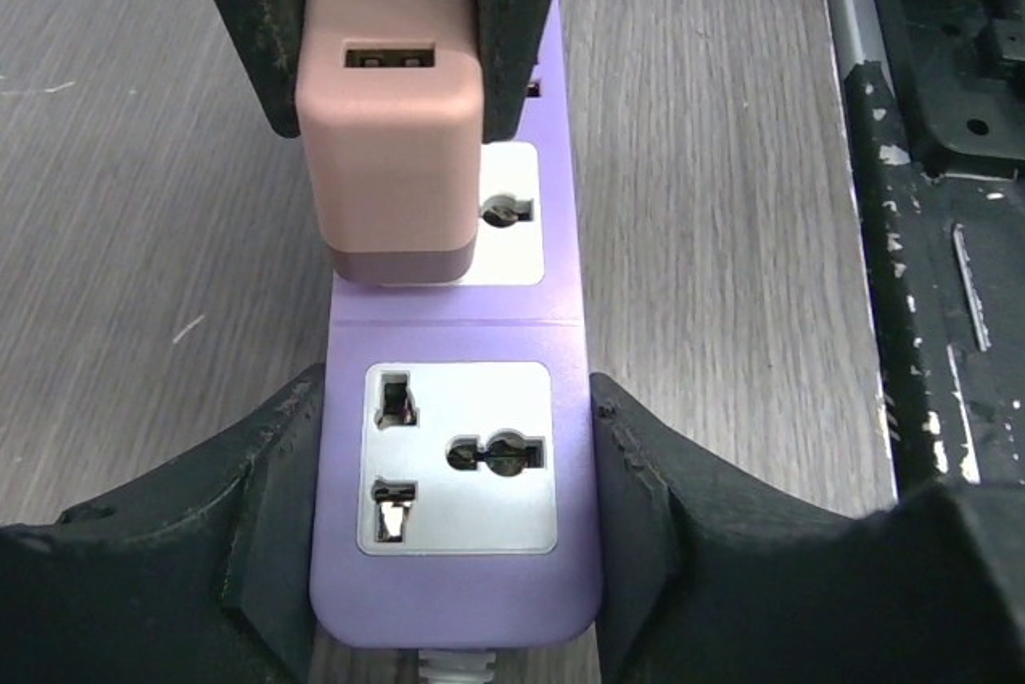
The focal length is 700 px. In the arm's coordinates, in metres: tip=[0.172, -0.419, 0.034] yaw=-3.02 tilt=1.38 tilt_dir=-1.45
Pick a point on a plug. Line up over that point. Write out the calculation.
Plug: pixel (390, 68)
Where the gripper would land: (456, 388)
Error right in the picture ≈ -0.009 m
Error up in the picture ≈ 0.016 m
Picture right, in the arm's axes = (cos(yaw), sin(yaw)) = (cos(-3.02), sin(-3.02)) = (-0.993, -0.121)
Picture up, in the arm's axes = (-sin(yaw), cos(yaw)) = (0.121, -0.993)
Move = error right × picture right + error up × picture up = -0.009 × (-0.993, -0.121) + 0.016 × (0.121, -0.993) = (0.011, -0.015) m
New position = tip + move = (0.172, -0.419) + (0.011, -0.015) = (0.183, -0.434) m
Length of the move = √(0.011² + (-0.015)²) = 0.019 m
Lined up to begin with (within 0.02 m)? 0.019 < 0.02, so yes
